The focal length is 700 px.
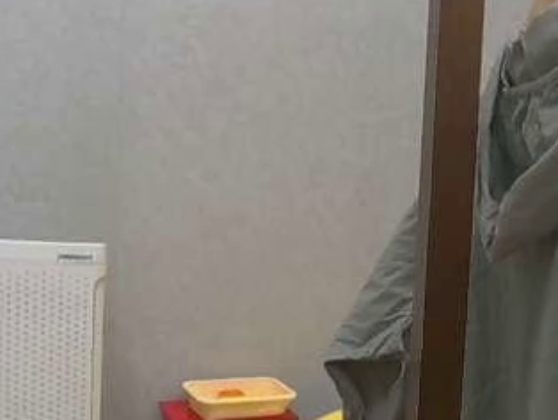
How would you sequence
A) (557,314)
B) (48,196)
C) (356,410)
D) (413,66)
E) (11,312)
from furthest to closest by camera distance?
(413,66) > (48,196) > (11,312) > (356,410) > (557,314)

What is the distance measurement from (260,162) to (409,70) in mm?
597

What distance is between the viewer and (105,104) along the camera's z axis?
1.962 m

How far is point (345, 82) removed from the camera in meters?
2.232

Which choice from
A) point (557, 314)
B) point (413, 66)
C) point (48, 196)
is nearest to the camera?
point (557, 314)

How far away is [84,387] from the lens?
1.603 metres

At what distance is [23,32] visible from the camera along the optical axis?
1.889 m

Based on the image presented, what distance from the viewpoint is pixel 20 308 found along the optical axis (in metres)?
1.550

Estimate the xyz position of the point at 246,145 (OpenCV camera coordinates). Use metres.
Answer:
(-0.093, -0.184, 2.112)

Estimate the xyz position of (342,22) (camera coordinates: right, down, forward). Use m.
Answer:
(0.198, -0.568, 2.227)

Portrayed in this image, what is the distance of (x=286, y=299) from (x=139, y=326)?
0.455m

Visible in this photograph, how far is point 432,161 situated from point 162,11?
5.210 feet

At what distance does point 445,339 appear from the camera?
1.897ft

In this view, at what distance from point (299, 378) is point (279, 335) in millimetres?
157

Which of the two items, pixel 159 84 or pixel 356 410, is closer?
pixel 356 410

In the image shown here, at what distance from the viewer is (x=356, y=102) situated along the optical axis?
7.369ft

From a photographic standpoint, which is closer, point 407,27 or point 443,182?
point 443,182

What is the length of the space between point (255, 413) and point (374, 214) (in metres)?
0.750

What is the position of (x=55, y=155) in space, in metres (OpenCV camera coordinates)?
(-0.581, -0.136, 1.914)

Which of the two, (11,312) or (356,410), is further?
(11,312)

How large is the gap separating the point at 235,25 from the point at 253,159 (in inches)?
14.89

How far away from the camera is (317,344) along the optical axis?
2.175m

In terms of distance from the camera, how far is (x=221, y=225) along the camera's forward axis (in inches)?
81.94
